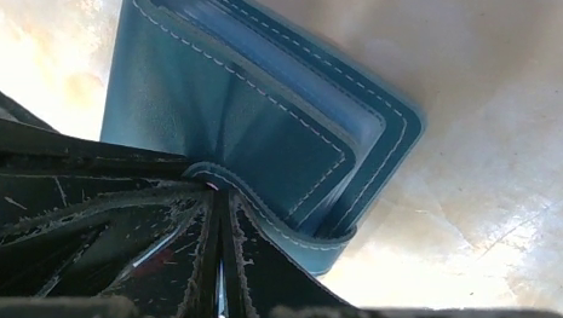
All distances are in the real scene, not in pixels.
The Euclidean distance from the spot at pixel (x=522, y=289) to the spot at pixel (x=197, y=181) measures 87 millimetres.
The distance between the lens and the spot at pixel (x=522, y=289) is 138 millimetres.
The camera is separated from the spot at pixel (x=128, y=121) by 157 millimetres.
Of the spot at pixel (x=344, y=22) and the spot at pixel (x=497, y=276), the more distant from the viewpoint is the spot at pixel (x=497, y=276).
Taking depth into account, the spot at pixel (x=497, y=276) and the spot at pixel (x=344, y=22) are 76 millimetres apart.
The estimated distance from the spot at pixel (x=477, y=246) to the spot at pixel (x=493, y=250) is 4 millimetres.
